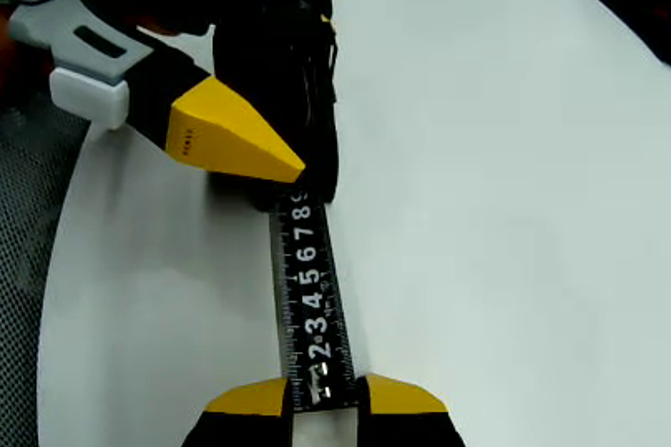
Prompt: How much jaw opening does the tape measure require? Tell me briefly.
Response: Maybe 2.2 centimetres.

